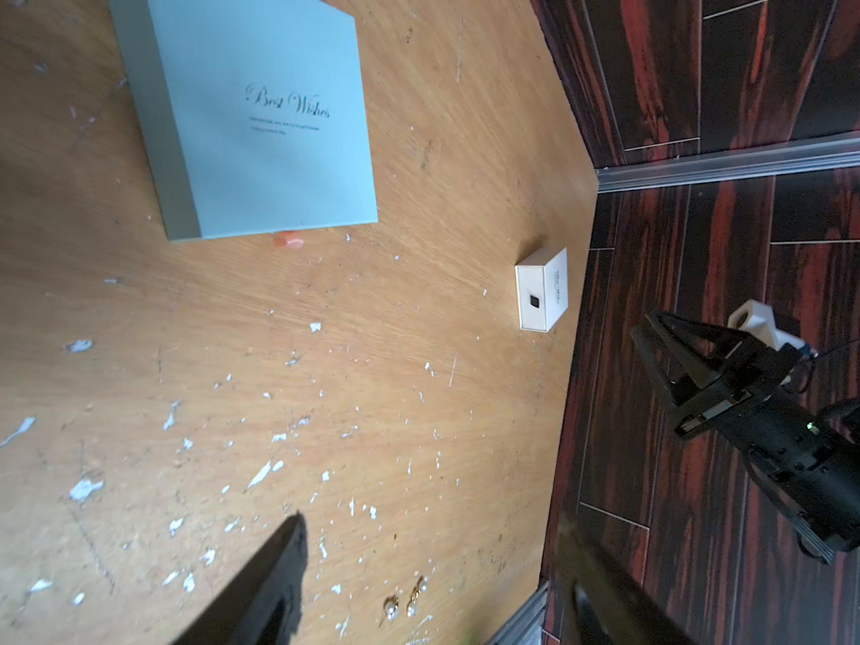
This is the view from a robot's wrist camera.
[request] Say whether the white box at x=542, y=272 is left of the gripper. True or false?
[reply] False.
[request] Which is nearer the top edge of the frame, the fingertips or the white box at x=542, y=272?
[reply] The white box at x=542, y=272.
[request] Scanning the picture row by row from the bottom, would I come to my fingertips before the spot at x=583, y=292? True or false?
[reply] True.
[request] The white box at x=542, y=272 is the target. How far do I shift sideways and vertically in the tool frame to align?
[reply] Right: 0.147m and down: 0.055m.
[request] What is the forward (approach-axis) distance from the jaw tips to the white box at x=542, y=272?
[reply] 0.348m.
